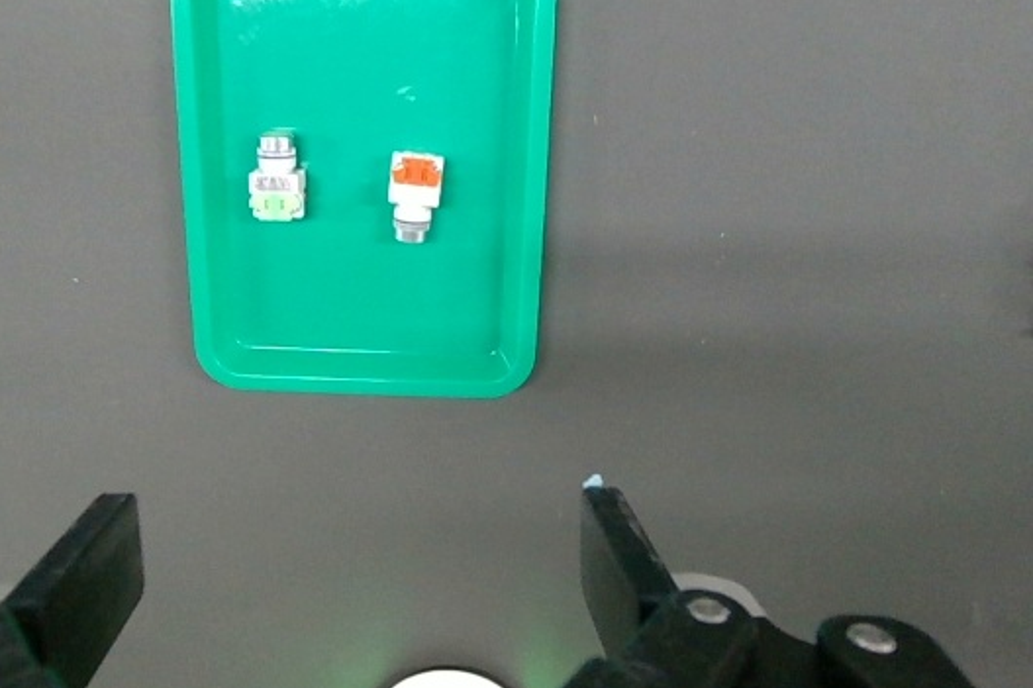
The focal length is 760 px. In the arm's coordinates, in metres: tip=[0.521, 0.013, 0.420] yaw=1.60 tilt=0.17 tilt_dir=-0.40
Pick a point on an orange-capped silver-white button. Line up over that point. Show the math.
Orange-capped silver-white button: pixel (414, 193)
Spot straight below the gripper: (436, 207)
Gap right in the picture ~ -0.016 m
Gap up in the picture ~ 0.010 m
Picture right, in the arm's axes = (cos(yaw), sin(yaw)) = (cos(1.60), sin(1.60)) = (-0.029, 1.000)
Picture up, in the arm's axes = (-sin(yaw), cos(yaw)) = (-1.000, -0.029)
Move = gap right * picture right + gap up * picture up = -0.016 * (-0.029, 1.000) + 0.010 * (-1.000, -0.029) = (-0.010, -0.016) m
Goal = tip + move = (0.521, 0.013) + (-0.010, -0.016) = (0.511, -0.003) m
Distance to move = sqrt((-0.010)**2 + (-0.016)**2) = 0.019 m
Already lined up (within 0.02 m)? 0.019 < 0.02, so yes
